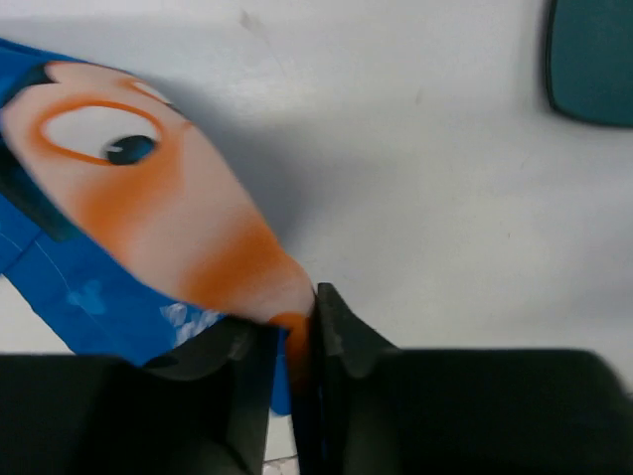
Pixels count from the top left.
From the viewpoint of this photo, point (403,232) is 15 inches away.
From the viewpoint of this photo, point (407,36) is 13 inches away.
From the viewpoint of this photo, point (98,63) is 12 inches away.
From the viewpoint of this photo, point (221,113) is 13 inches away.
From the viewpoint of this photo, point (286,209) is 14 inches away.
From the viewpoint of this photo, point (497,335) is 17 inches away.
